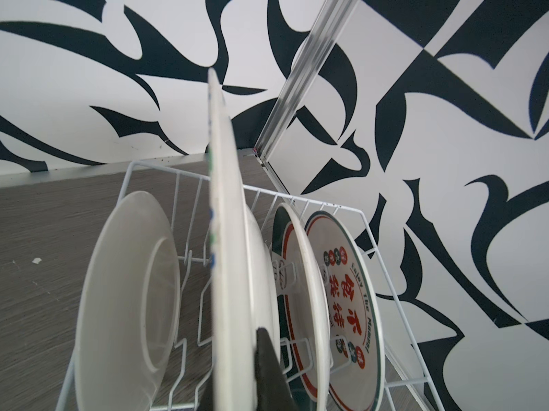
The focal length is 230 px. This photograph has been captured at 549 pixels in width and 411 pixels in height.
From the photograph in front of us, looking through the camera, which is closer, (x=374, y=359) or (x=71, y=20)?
(x=374, y=359)

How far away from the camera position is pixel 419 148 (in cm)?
36.5

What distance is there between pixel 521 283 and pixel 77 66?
590 millimetres

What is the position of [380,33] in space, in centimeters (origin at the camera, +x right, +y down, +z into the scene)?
(15.4, -24.0, 37.0)

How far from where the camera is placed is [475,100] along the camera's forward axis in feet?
1.04

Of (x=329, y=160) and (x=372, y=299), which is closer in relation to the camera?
(x=372, y=299)

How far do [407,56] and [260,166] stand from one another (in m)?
0.29

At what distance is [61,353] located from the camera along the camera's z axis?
0.663 feet

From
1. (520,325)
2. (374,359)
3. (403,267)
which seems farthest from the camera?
(403,267)

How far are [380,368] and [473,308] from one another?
0.890 ft

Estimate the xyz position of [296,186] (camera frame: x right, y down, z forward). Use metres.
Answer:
(0.046, -0.040, 0.548)

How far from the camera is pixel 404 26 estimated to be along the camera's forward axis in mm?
348

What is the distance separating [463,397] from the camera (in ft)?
1.28

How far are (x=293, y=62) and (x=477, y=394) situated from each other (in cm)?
58.1

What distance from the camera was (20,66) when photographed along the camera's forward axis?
0.22 meters

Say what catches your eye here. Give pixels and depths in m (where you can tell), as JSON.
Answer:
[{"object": "multicolour squiggle plate", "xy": [227, 248], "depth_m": 0.068}, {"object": "red-character plate", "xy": [345, 295], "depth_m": 0.246}, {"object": "white-backed plate", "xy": [124, 291]}]

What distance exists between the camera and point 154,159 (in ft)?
1.34

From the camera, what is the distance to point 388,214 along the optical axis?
41.5cm
